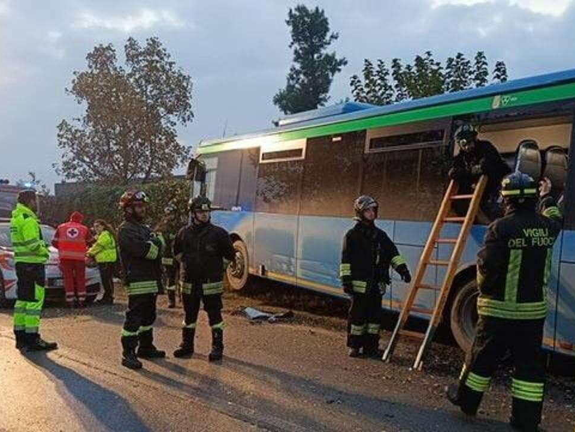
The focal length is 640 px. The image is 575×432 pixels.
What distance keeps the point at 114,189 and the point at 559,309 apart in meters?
17.3

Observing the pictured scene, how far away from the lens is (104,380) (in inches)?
236

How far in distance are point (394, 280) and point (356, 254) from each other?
1.25 m

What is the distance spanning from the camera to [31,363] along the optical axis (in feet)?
21.7

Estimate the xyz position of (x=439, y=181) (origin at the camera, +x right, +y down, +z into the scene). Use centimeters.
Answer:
(176, -40, 737)

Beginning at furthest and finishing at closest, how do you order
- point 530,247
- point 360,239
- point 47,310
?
point 47,310 → point 360,239 → point 530,247

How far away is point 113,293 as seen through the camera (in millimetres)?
11987

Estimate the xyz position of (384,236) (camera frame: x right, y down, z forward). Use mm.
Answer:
(1076, 230, 7107)

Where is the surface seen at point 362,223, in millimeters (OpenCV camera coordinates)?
(826, 83, 7082)

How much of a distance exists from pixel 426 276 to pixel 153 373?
3258 mm

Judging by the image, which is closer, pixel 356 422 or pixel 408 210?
pixel 356 422

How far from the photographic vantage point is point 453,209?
281 inches

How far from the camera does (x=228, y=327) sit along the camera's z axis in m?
8.81

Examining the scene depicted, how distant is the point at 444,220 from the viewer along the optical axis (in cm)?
690

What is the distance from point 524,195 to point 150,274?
3853 mm

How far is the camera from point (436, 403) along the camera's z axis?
17.5 feet

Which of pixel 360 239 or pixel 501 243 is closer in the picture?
pixel 501 243

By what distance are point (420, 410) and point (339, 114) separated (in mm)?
5424

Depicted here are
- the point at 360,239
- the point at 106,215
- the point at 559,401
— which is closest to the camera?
the point at 559,401

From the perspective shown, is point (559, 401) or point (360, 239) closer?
point (559, 401)

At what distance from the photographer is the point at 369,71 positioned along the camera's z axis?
18132 mm

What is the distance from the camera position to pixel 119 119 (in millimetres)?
23670

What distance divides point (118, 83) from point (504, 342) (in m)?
21.1
